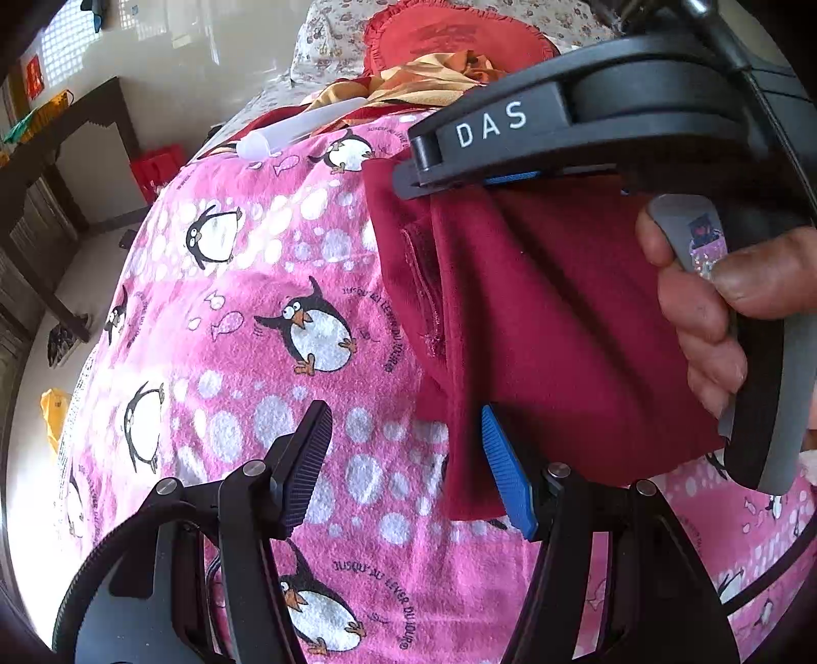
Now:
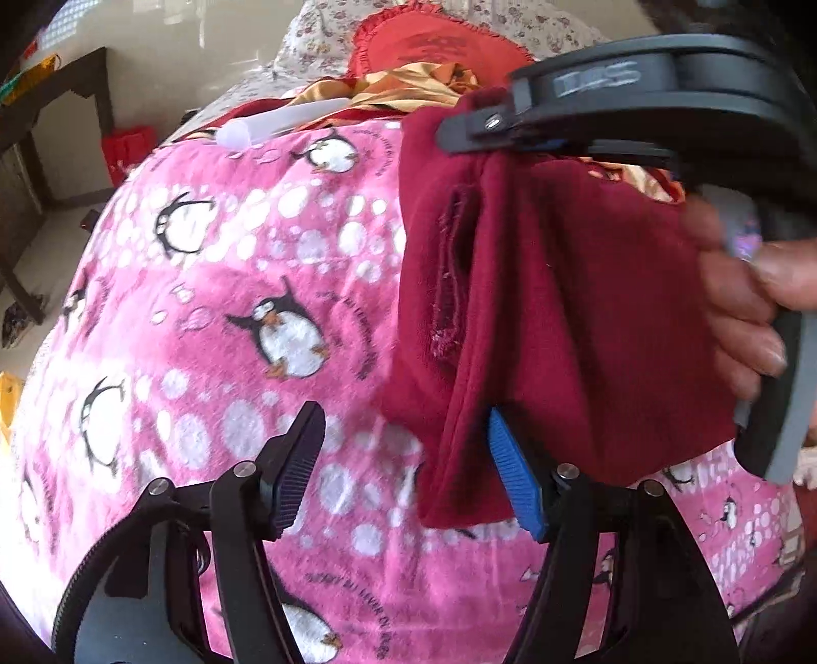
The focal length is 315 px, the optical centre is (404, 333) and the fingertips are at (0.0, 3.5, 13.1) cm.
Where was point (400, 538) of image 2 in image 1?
[428, 527]
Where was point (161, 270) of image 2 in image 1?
[195, 281]
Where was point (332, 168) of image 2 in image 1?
[349, 167]
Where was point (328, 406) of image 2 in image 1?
[355, 399]
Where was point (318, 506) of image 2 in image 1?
[347, 495]
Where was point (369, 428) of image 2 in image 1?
[397, 419]
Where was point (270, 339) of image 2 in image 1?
[298, 337]
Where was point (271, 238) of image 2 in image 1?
[296, 241]
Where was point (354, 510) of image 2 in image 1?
[381, 499]
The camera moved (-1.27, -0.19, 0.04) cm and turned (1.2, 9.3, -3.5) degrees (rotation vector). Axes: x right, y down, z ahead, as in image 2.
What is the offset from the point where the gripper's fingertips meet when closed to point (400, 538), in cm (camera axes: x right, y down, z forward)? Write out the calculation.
Same point in image 1: (428, 527)
Lens distortion: large, but it has little effect on this depth
Corrected for the turn = (428, 527) rotated by (-1.2, -9.3, 3.5) degrees = (364, 537)
Shift in x = 364 - 400 = -36 px
Pixels from centre = 364 - 404 = -40 px
Depth = (focal length × move right - pixels from centre × move ahead) / shift = (315 × (-1.27) - (-40) × 0.04) / (-36) = (-400.05 - (-1.6)) / (-36) = -398.45 / (-36) = 11.1 cm
Right of the camera ≈ -0.2 cm
Down from the camera ≈ 8.5 cm
From the fingertips = (right, down, depth) - fingertips = (-0.2, 8.5, 11.1) - (0.0, 3.5, 13.1) = (-0.2, 5.0, -2.0) cm
Between the fingers? no
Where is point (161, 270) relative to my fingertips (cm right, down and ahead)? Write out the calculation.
Same point in image 1: (195, 281)
Lens distortion: too large to triangulate
Estimated depth ≈ 15.8 cm
Right of the camera ≈ -15.9 cm
Down from the camera ≈ -4.1 cm
From the fingertips = (right, down, depth) - fingertips = (-15.9, -4.1, 15.8) - (0.0, 3.5, 13.1) = (-15.9, -7.6, 2.7) cm
Between the fingers? no
